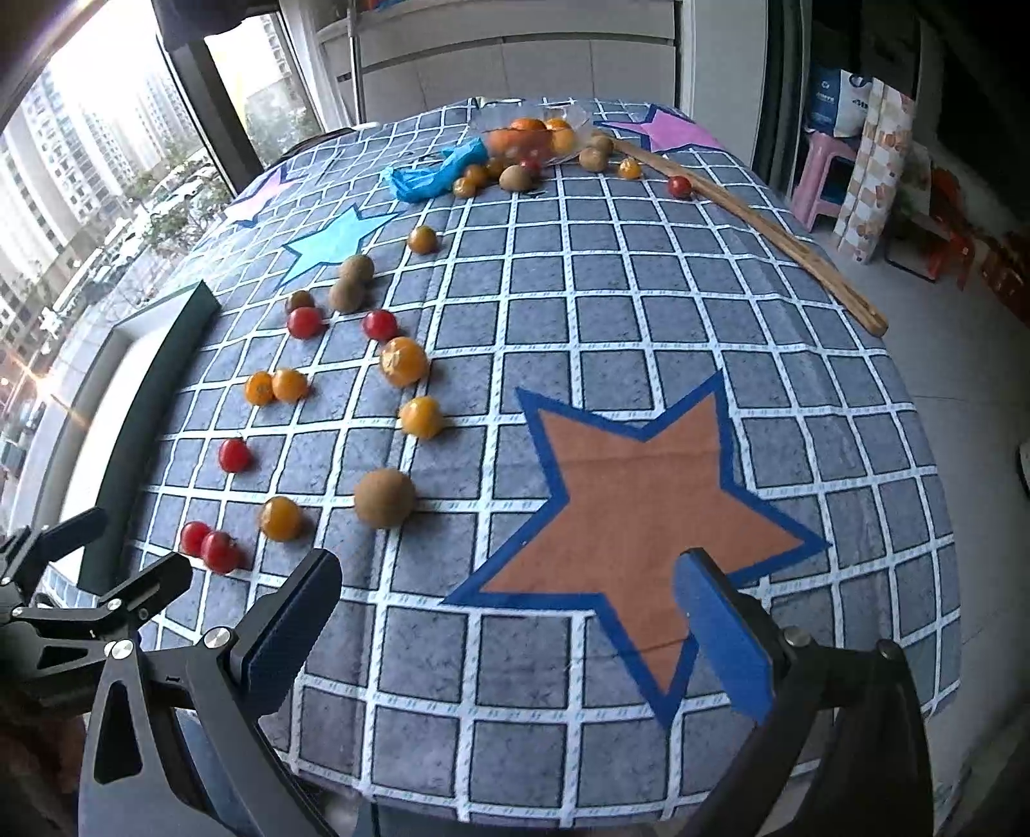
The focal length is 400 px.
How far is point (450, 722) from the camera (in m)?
0.120
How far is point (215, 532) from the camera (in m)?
0.158
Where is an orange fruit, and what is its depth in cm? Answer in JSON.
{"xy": [402, 361], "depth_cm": 18.9}
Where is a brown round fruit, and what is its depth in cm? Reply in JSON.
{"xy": [384, 495], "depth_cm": 15.4}
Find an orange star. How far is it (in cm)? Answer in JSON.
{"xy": [652, 492], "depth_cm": 15.7}
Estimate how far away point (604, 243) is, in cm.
24.5
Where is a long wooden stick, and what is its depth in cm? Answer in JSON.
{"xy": [806, 257], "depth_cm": 20.6}
